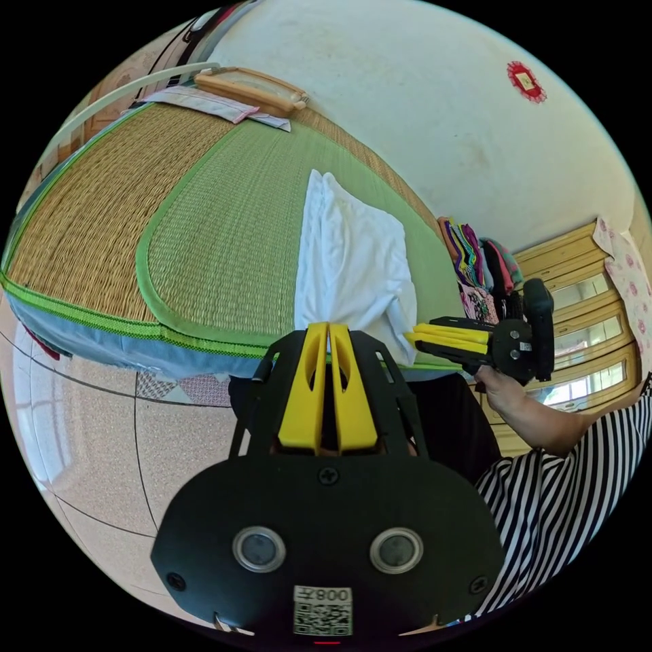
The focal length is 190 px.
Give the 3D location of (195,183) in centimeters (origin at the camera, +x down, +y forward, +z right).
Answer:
(-26.1, 22.1, -23.3)

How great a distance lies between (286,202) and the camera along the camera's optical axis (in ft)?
1.12

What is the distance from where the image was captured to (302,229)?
1.147 feet

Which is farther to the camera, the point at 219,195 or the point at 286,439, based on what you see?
the point at 219,195

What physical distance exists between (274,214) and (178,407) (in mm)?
856

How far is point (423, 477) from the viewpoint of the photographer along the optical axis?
0.04 metres

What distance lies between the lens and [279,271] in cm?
29.4

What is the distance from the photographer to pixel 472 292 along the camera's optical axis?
1.05 metres

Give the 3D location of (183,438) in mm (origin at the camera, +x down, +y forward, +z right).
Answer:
(475, 616, -651)

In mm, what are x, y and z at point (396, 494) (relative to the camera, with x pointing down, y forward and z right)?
(47, 41, 20)

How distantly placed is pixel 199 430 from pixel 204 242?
83.3 centimetres

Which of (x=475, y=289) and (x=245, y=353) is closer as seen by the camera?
(x=245, y=353)

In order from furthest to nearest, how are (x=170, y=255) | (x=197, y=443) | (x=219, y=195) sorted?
(x=197, y=443)
(x=219, y=195)
(x=170, y=255)

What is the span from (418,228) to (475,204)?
3.183 ft

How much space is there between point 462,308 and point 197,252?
1.32 metres

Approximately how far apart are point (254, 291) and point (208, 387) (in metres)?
0.73

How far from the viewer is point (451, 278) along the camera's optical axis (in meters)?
1.02

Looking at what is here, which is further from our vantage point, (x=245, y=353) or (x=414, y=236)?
(x=414, y=236)

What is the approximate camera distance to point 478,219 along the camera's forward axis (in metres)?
1.23

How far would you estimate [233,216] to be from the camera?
0.859 ft

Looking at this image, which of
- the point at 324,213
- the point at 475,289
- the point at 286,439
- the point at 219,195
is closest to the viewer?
the point at 286,439

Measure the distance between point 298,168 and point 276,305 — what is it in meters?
0.42

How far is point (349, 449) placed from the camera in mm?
61
